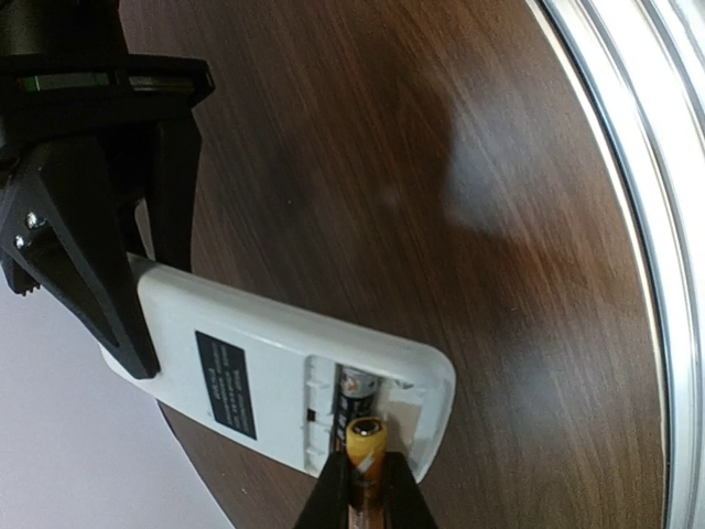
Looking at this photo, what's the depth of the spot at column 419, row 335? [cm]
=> About 23.0cm from the camera.
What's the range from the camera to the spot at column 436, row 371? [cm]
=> Maybe 7.9cm.
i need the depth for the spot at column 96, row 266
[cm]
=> Estimated at 8.1cm.
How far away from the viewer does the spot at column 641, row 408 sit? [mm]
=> Roughly 160mm from the viewpoint.
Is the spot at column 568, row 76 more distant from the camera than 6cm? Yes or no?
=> Yes
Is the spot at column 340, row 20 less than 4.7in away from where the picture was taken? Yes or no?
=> No
